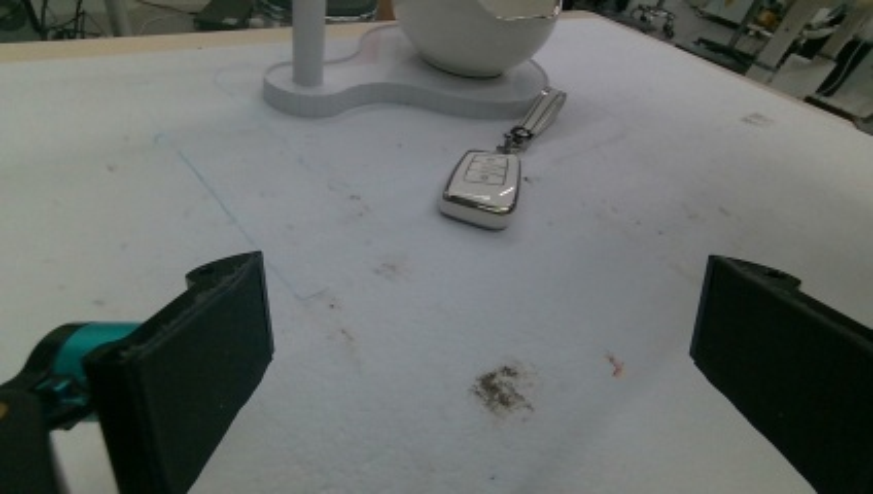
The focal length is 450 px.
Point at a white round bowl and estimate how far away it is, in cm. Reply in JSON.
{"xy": [474, 36], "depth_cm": 31.7}
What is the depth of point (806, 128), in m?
0.489
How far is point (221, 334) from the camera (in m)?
0.070
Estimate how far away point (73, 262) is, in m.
0.174
